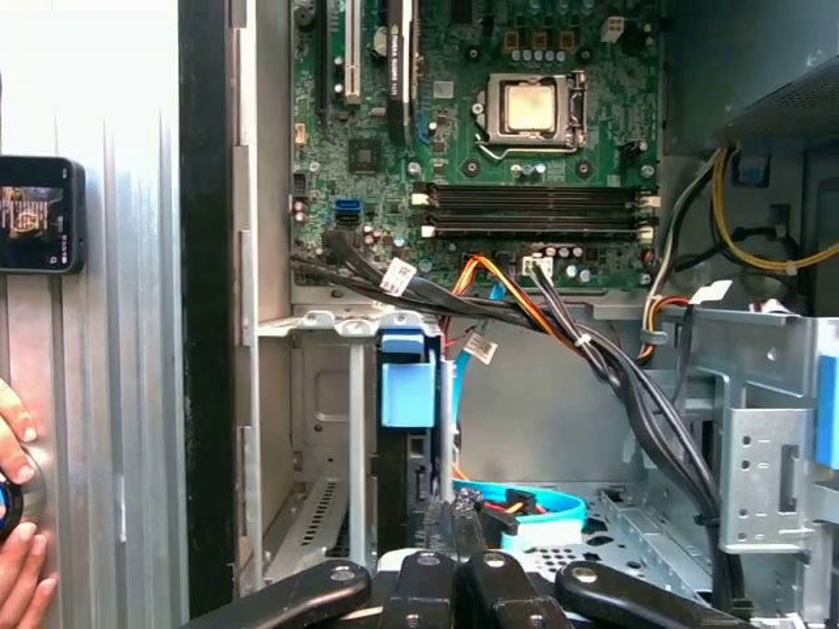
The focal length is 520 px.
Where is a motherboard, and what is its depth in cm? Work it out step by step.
Pixel: (464, 127)
Edge pixels: (294, 143), (657, 145)
Size in pixels = sqrt((657 - 294)^2 + (145 - 143)^2) = 363 px
Real size: about 24.2 cm
Distance = focal length * real size / size in pixels = 520 * 24.2 / 363 = 34.7 cm
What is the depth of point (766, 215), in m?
0.36
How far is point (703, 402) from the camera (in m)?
0.36
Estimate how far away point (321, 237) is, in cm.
31.2
